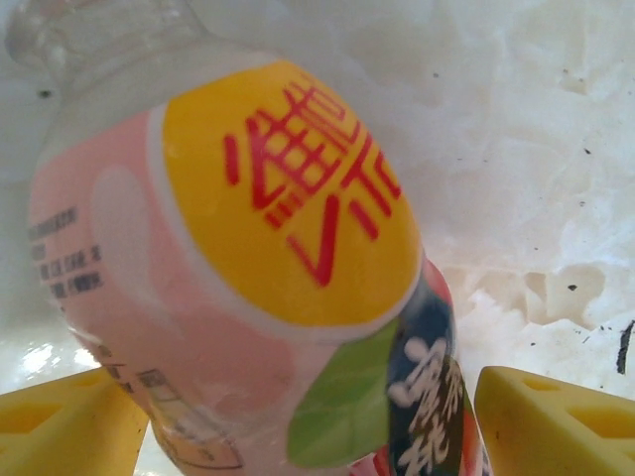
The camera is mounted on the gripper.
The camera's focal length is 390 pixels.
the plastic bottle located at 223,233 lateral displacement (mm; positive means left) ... +12
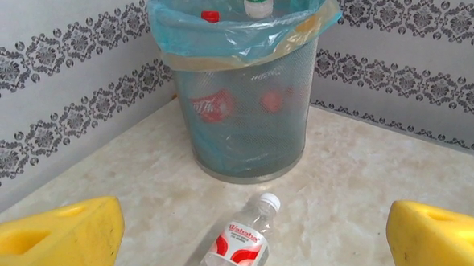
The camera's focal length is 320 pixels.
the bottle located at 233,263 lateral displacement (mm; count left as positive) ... +23
